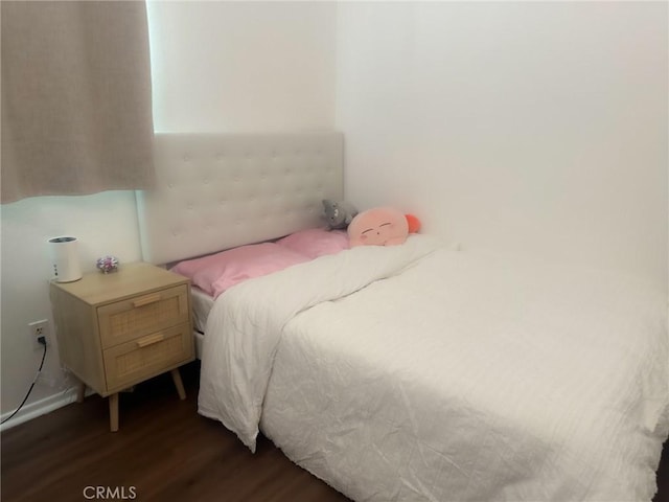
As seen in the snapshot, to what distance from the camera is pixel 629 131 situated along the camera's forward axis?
6.49ft

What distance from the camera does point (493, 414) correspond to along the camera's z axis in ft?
3.82

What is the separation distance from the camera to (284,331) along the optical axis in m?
1.64

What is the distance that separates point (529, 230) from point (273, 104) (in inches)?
61.5

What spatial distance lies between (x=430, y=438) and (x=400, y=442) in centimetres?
11

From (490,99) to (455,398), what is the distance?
1.69m

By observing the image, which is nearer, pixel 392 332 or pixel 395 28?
pixel 392 332

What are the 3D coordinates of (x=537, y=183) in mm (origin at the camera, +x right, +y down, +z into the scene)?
(1018, -338, 2256)

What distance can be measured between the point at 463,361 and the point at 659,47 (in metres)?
1.60

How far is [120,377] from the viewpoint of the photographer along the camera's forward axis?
68.6 inches

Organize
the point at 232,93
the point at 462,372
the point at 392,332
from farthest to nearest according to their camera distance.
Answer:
the point at 232,93 > the point at 392,332 > the point at 462,372

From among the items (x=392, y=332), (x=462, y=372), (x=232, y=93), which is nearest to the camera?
(x=462, y=372)

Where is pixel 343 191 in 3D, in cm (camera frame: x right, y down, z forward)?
(6, -40, 305)

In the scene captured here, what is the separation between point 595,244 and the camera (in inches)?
84.9

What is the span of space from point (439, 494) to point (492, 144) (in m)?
1.74

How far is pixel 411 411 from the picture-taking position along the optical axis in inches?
51.4

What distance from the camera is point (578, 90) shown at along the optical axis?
2.07 m

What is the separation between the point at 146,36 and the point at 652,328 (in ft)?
7.30

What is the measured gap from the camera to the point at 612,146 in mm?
2031

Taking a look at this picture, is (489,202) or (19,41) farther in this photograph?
(489,202)

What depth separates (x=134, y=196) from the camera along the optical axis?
2.05 metres

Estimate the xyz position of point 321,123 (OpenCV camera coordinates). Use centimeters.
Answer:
(-8, -82, 290)

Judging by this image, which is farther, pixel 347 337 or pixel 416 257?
pixel 416 257
